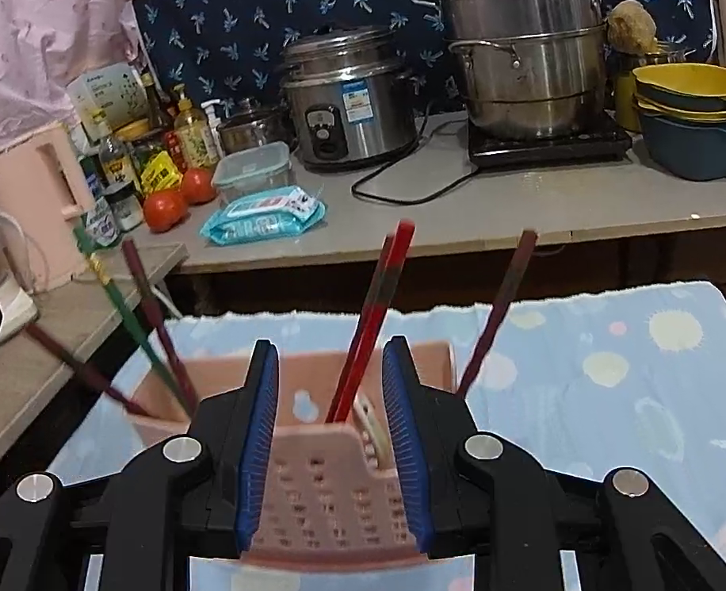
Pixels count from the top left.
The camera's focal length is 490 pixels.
**What's the range from the camera to the spot at (331, 432) in mm? Reply in plain English.**
Somewhere near 230 mm.

**How far is the spot at (446, 273) from me, looking through this camera in mm? Reply in plain English.**
Close to 717 mm.

**Guess how far the spot at (268, 64) is from the lens. In mm, please. Reply in plain English.**
About 1121 mm.

**For this image, determine the depth of the spot at (576, 391). In mm, please. Reply in plain English.**
It's roughly 396 mm from the lens.

**Which is further into the scene, the spot at (684, 143) or the spot at (438, 82)? Reply in plain English.**
Looks like the spot at (438, 82).

**Less than 200 mm between the lens and the spot at (30, 427)? (Y/N)**
N.

